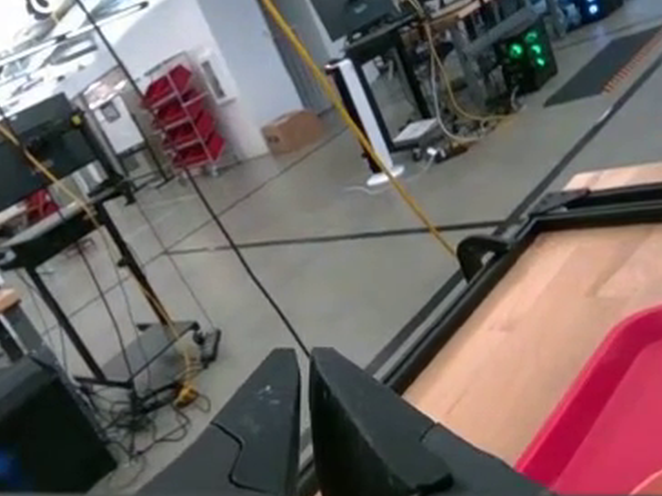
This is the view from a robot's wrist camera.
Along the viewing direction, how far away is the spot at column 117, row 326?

I'd say 11.4 feet.

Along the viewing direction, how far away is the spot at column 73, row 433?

I'd say 7.5 feet.

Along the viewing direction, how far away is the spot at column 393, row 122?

I'd say 17.6 feet.

